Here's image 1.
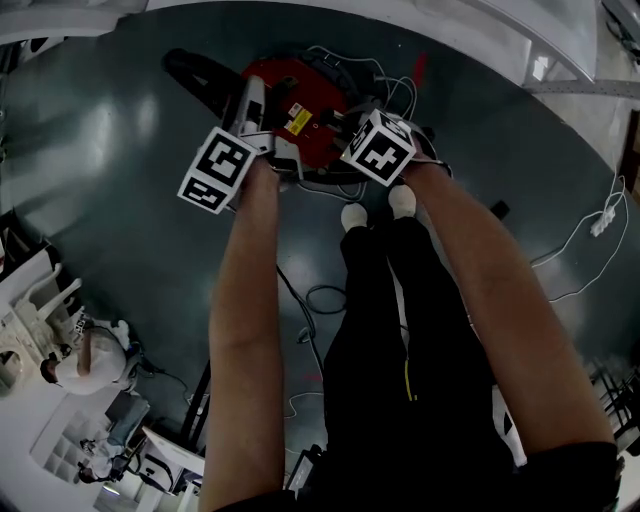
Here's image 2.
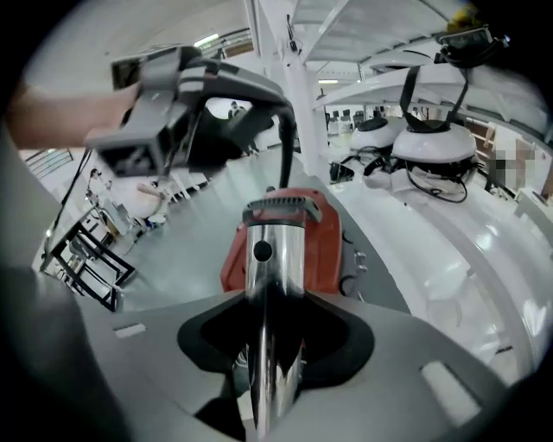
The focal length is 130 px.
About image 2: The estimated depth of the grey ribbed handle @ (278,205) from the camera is 0.2 meters.
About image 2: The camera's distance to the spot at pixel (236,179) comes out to 2.1 meters.
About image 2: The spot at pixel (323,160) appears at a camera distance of 1.2 meters.
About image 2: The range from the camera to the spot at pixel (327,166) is 1.3 meters.
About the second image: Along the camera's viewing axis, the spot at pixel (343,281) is 0.2 meters out.
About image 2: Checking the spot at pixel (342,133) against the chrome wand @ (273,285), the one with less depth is the chrome wand @ (273,285).
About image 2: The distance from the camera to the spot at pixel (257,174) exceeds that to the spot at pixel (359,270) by 1.8 meters.
